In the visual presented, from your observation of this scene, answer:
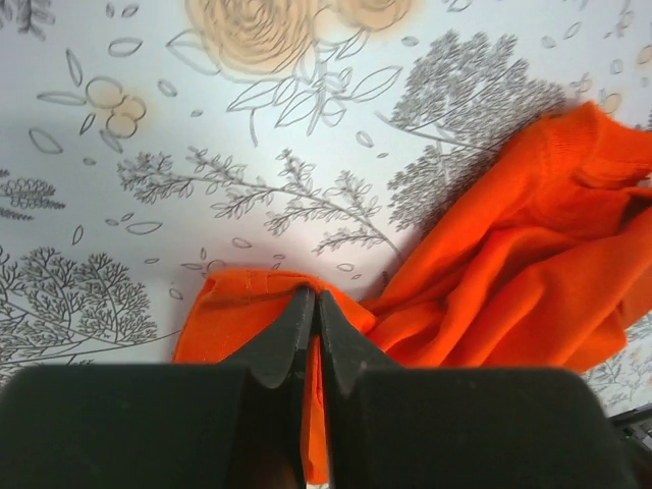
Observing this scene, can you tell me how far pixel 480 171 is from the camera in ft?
0.606

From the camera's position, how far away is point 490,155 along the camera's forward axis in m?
0.182

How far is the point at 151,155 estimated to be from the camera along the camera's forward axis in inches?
5.04

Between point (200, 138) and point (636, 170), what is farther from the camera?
point (636, 170)

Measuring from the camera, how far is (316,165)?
152mm

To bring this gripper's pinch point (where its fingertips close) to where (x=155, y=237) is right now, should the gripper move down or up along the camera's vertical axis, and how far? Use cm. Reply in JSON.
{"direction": "up", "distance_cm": 2.2}

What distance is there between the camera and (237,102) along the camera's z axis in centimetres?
13.0

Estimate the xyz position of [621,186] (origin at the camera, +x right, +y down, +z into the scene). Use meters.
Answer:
(0.163, -0.033, 0.211)

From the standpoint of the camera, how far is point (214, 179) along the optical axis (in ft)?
0.460

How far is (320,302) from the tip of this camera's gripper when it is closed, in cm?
2.3

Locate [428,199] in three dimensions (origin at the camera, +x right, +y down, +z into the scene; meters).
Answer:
(0.050, -0.022, 0.182)

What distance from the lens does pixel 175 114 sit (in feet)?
0.409

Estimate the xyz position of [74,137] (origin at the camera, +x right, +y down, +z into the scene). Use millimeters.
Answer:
(-72, -33, 117)

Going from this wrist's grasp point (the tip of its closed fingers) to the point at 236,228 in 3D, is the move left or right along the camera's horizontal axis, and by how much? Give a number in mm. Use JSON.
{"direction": "left", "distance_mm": 30}

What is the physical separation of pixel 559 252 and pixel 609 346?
0.165ft

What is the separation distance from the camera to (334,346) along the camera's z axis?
3.50 inches

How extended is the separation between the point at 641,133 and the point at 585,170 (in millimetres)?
36

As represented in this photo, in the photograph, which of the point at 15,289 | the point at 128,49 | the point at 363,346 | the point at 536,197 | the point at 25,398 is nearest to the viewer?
the point at 25,398

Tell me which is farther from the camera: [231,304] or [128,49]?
[231,304]

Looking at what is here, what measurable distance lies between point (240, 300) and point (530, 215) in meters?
0.148

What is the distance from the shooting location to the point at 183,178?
136 mm

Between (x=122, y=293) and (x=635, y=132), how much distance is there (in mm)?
250

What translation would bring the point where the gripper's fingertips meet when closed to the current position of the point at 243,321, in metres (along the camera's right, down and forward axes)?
(-0.027, 0.010, 0.003)

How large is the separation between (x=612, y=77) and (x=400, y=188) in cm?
11.7

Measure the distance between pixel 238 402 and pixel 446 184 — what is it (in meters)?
0.167

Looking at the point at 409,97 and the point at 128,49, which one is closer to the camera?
the point at 128,49

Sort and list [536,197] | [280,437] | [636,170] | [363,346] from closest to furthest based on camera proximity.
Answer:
1. [280,437]
2. [363,346]
3. [536,197]
4. [636,170]
